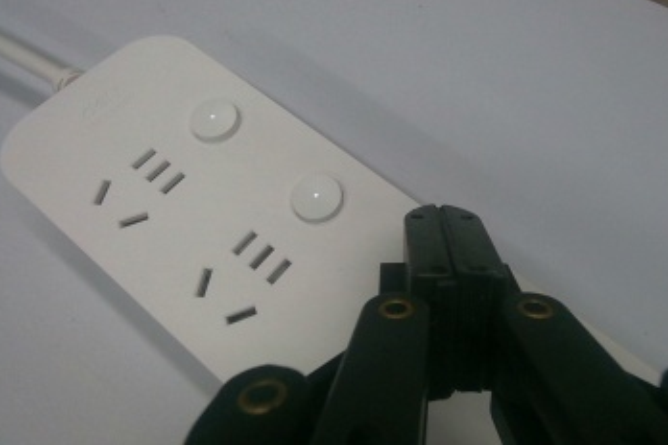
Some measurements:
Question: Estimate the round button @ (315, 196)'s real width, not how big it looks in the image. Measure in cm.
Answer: 1.4 cm

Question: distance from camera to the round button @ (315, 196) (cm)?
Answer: 11.6 cm

